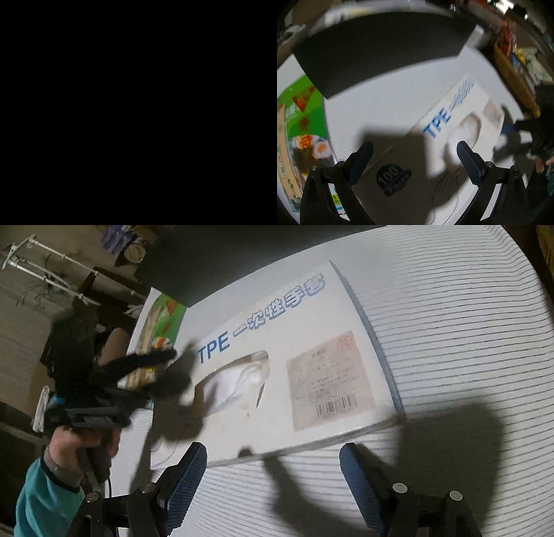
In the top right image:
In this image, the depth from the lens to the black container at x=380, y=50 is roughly 13.9 centimeters.
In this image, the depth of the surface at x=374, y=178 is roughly 11.3 centimeters.
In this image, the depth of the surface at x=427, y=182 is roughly 12.3 centimeters.
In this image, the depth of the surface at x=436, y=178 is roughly 12.7 centimeters.
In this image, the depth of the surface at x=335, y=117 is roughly 13.2 centimeters.
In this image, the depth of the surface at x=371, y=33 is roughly 10.3 centimeters.
